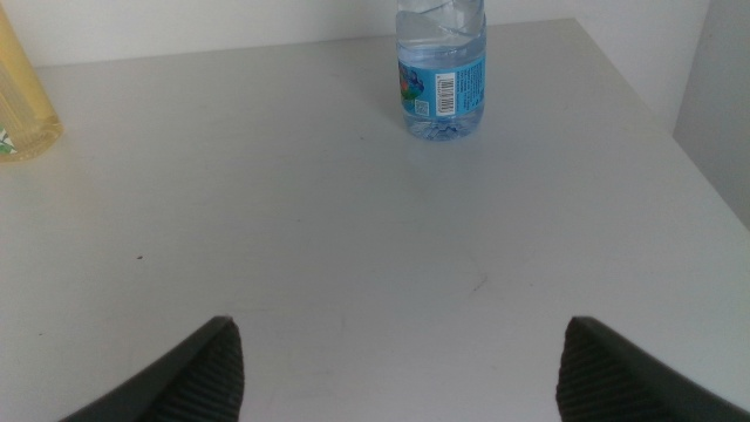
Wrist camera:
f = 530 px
Question: In gripper coordinates, how is the bottle at pixel 441,27 offset from the fingertips?
Answer: 3.7 cm right, 6.2 cm up and 28.2 cm forward.

